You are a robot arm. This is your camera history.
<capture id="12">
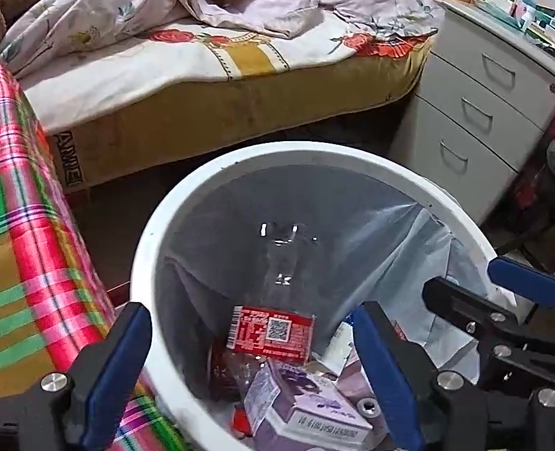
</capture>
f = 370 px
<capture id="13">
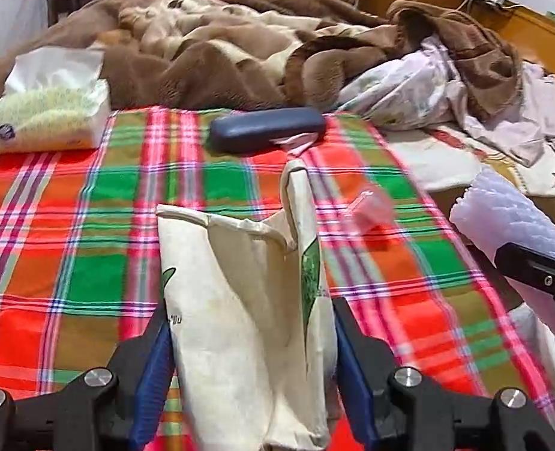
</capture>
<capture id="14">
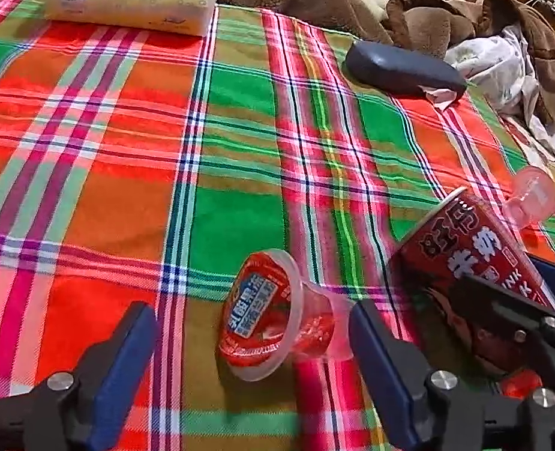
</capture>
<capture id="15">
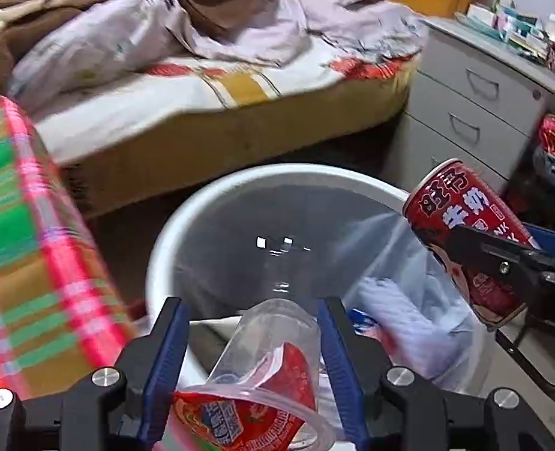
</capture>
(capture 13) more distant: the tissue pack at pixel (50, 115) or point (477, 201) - the tissue pack at pixel (50, 115)
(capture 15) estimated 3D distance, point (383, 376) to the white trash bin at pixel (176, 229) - 19 cm
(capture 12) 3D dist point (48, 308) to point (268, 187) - 17 cm
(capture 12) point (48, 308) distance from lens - 16 cm
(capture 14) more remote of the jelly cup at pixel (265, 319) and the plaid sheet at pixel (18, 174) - the plaid sheet
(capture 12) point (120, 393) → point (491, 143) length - 101 cm
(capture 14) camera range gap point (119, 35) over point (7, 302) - 12 cm
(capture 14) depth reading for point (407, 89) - 30 cm
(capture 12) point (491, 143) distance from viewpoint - 84 cm
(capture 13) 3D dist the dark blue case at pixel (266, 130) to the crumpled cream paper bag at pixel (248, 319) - 32 cm
